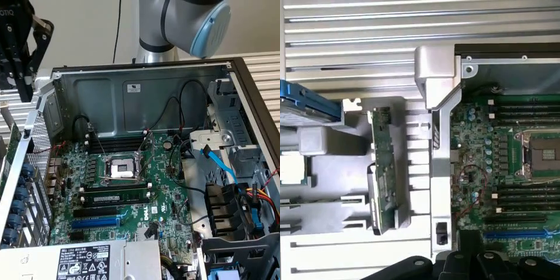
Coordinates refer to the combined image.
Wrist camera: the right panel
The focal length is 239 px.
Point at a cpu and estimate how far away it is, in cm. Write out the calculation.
Position in the image: (290, 168)
Edges: (291, 151), (291, 184)
Span in the image = 184 - 151 = 33 px
True span ≈ 5.0 cm
Depth = focal length × true span / span in the image = 239 × 5.0 / 33 = 36.2 cm
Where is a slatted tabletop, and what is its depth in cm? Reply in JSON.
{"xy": [348, 49], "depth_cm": 38.2}
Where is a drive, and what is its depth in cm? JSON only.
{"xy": [288, 108], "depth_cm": 25.2}
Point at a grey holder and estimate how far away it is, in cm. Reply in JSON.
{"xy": [324, 142], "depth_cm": 23.3}
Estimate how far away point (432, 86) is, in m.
0.215
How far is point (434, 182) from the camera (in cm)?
20.9
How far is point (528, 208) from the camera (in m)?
0.355
